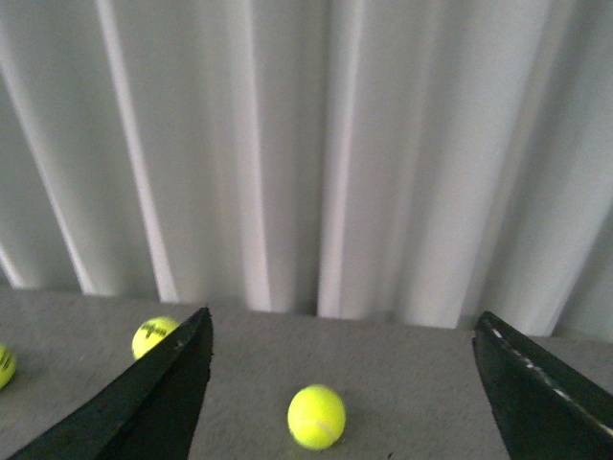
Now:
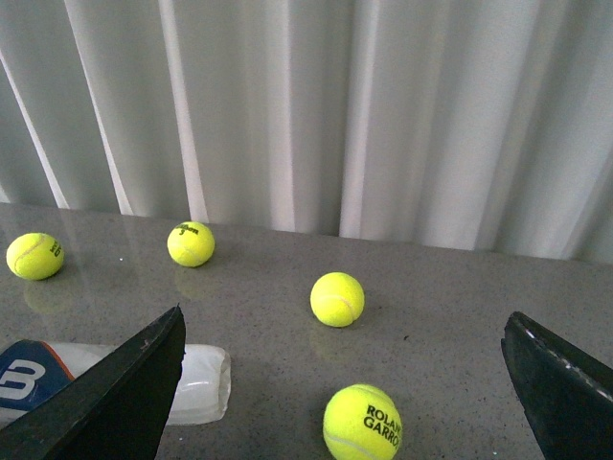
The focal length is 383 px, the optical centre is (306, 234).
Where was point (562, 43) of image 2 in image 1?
[541, 136]
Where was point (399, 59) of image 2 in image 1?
[376, 151]
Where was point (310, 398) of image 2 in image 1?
out of view
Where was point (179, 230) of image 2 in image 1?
[145, 332]
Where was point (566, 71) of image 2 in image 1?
[545, 162]
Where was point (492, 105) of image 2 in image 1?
[473, 197]
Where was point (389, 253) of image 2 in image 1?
[370, 337]
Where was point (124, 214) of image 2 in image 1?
[86, 293]
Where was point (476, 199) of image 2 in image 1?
[458, 283]
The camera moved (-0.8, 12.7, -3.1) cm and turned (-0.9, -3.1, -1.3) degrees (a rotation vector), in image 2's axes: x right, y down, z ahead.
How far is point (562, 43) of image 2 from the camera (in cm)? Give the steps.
Same point in image 1: (541, 136)
Lens distortion: small
Without the rotation = (541, 136) rotated by (0.9, 3.1, 1.3) degrees = (574, 132)
Parallax in y = 132 - 43 = 89 px
Pixels from centre = 132 - 234 = -102 px
Depth = (focal length * move down - pixels from centre * move ahead) / parallax = (383 * 12.7 - (-102) * (-3.1)) / 89 = (4864.1 - 316.2) / 89 = 4547.9 / 89 = 51.1 cm
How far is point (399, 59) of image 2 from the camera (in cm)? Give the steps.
Same point in image 1: (376, 151)
Lens distortion: small
Without the rotation = (376, 151) rotated by (0.9, 3.1, 1.3) degrees = (400, 146)
Parallax in y = 146 - 59 = 87 px
Pixels from centre = 146 - 234 = -88 px
Depth = (focal length * move down - pixels from centre * move ahead) / parallax = (383 * 12.7 - (-88) * (-3.1)) / 87 = (4864.1 - 272.8) / 87 = 4591.3 / 87 = 52.8 cm
